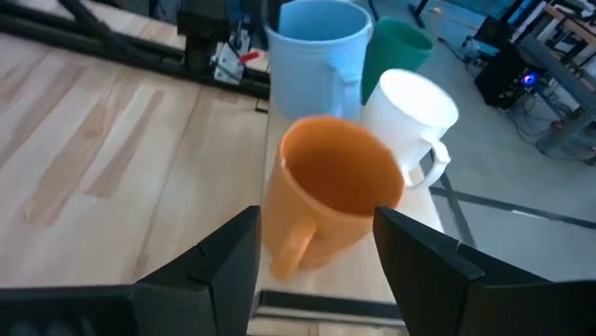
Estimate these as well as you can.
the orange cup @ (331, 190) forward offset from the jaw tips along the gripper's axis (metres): 0.131
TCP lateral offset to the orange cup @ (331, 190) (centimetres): right 1.8
